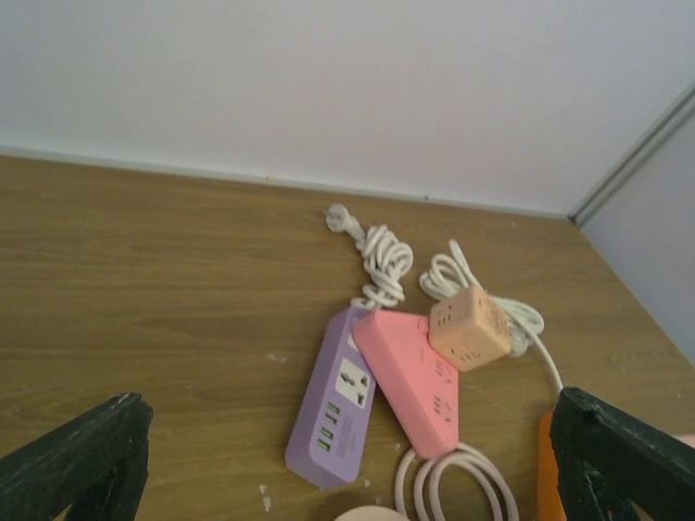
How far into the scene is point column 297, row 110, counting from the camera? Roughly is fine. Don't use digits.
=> Fifty-three centimetres.
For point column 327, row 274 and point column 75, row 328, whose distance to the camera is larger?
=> Point column 327, row 274.
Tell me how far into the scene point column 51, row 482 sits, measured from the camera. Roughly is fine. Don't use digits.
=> Seven centimetres.
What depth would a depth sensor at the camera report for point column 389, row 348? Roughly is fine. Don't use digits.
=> Thirty-seven centimetres.
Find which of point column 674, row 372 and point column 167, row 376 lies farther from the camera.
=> Point column 674, row 372.
